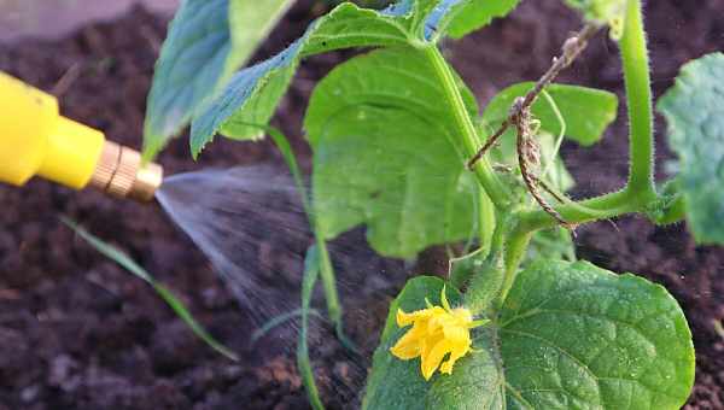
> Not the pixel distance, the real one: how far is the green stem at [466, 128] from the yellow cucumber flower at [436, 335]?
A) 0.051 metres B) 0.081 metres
B)
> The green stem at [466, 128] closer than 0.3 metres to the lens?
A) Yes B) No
B)
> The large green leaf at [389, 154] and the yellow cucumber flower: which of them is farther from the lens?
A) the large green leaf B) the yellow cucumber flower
A)
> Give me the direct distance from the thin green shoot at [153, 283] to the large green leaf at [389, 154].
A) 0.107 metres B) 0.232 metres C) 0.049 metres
A)
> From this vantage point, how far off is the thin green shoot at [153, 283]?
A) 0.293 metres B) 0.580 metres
B)
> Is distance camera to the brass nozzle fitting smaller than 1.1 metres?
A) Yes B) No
A)
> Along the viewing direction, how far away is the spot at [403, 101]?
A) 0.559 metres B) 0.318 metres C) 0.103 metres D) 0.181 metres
A)
